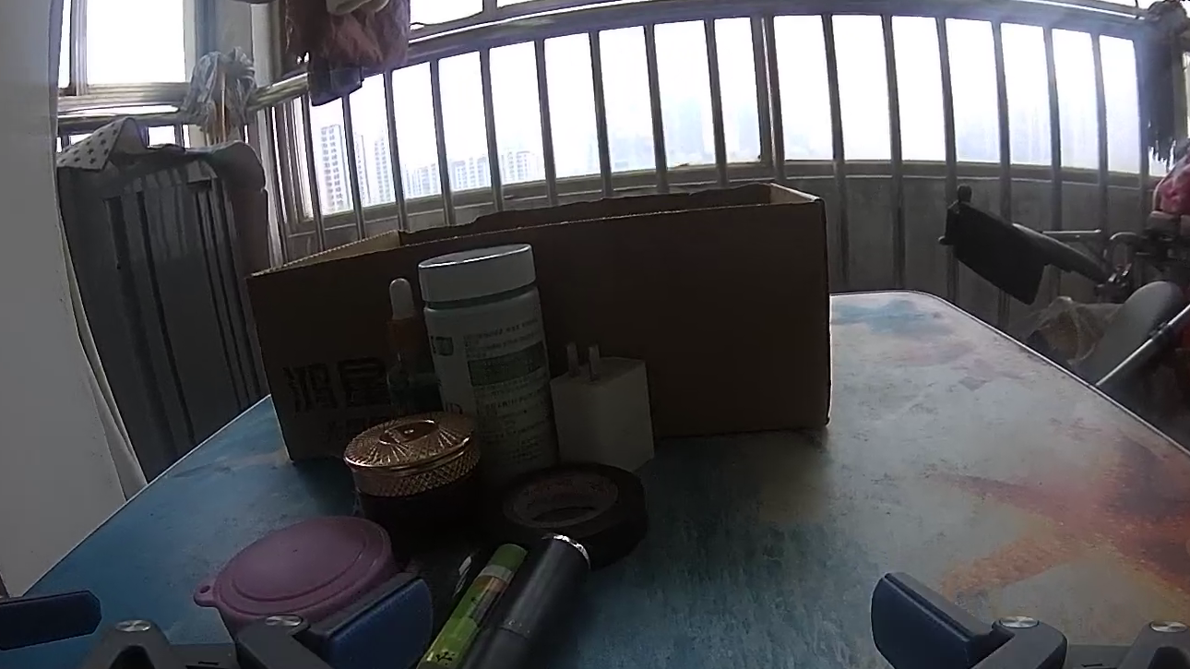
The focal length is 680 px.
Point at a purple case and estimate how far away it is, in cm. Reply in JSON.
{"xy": [305, 580], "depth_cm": 22.3}
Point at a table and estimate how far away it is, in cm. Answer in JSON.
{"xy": [1076, 488], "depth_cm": 27.9}
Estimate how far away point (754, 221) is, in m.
0.310
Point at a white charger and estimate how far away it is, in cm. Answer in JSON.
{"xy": [602, 410], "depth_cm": 31.1}
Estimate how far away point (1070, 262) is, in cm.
109.9
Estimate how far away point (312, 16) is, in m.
1.060
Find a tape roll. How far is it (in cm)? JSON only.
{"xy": [575, 502], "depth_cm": 28.2}
